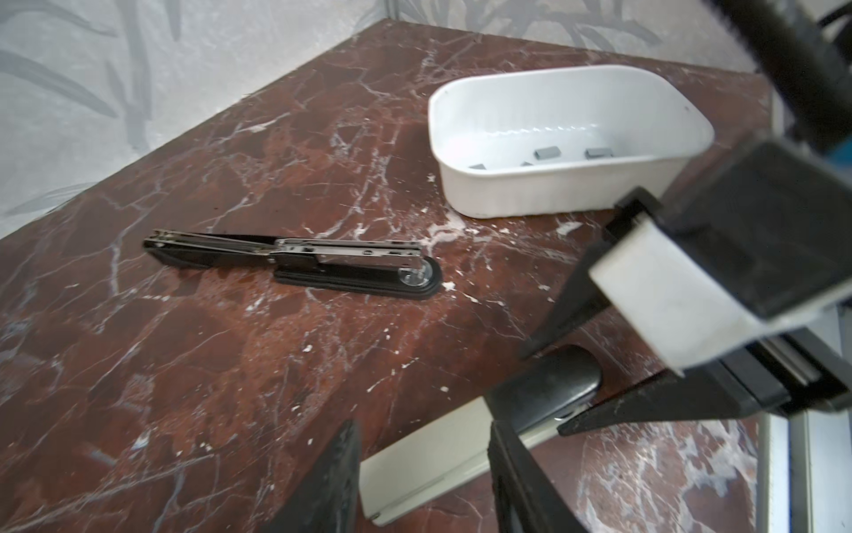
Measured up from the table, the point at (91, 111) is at 5.5 cm.
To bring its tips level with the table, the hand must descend 11.9 cm.
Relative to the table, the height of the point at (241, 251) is 2.5 cm.
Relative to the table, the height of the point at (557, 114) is 2.5 cm.
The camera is 22.5 cm above the table.
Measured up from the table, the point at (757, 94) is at 0.0 cm.
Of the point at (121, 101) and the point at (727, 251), the point at (727, 251) is higher.
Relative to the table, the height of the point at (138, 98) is 4.7 cm.
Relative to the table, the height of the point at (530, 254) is 0.0 cm.
